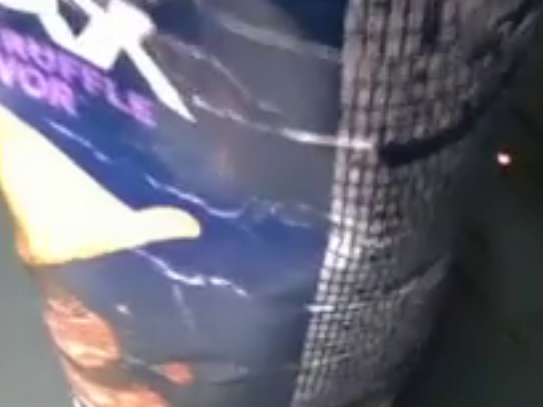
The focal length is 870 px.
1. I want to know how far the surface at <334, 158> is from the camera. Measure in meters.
0.078
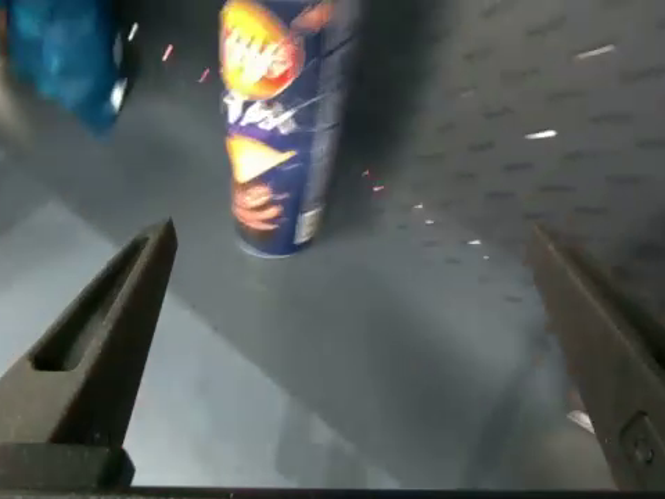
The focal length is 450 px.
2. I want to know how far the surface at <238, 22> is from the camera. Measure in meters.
0.215
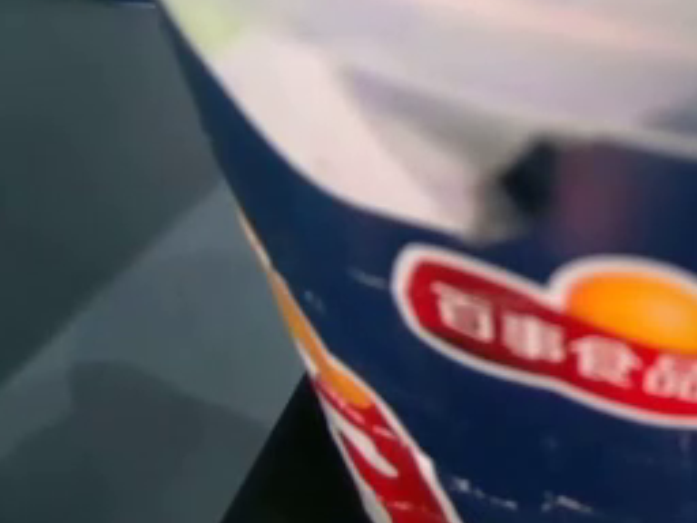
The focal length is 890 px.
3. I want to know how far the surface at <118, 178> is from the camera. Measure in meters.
0.348
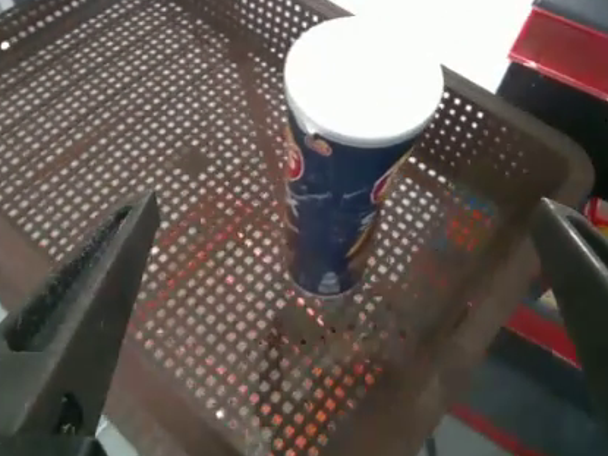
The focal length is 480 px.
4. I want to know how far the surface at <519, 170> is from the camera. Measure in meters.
0.405
